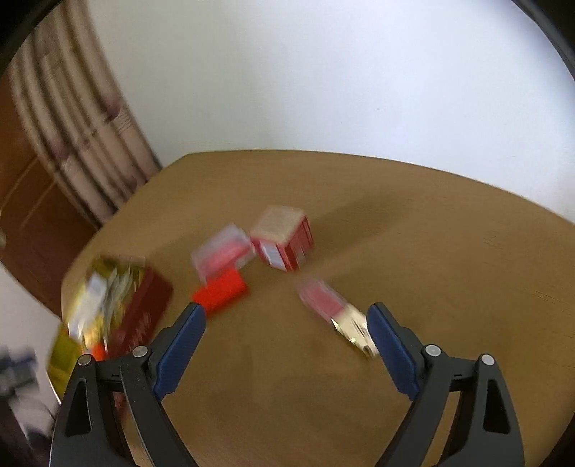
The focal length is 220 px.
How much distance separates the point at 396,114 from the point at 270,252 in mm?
278

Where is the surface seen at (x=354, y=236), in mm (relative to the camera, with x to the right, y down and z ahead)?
(79, -9, 247)

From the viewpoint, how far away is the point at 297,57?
268 millimetres

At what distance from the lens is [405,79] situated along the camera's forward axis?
211 mm

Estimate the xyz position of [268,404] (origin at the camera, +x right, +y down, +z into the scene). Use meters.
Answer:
(-0.015, 0.136, 0.153)

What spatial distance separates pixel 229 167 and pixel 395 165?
342mm

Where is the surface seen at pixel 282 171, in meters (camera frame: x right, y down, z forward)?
(-0.005, -0.132, 0.387)

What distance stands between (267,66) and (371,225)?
13.03 inches

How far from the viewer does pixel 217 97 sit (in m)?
0.418

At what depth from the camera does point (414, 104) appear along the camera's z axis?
0.764 feet

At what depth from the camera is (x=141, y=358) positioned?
0.063 meters

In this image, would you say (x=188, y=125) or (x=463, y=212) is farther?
(x=188, y=125)

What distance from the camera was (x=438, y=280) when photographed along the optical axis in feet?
0.593

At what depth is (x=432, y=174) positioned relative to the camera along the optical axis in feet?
0.924

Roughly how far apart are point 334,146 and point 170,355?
406 mm

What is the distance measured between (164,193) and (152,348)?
1.699ft

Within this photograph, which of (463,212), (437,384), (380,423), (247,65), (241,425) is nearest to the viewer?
(437,384)

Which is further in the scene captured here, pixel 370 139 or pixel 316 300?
pixel 370 139

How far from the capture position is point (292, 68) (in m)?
0.288

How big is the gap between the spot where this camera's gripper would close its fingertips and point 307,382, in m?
0.086

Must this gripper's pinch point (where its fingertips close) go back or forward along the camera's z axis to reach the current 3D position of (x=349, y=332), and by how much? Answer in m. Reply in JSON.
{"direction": "forward", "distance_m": 0.031}

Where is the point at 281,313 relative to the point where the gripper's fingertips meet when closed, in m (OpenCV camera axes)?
(-0.005, 0.031, 0.080)

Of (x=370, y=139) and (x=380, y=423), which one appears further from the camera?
(x=370, y=139)

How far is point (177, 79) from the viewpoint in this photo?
41.6cm

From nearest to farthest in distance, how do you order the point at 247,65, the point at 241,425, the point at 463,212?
1. the point at 241,425
2. the point at 463,212
3. the point at 247,65

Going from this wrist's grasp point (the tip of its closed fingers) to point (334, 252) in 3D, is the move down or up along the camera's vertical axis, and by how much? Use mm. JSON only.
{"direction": "up", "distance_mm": 28}

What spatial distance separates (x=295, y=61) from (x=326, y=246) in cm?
30.9
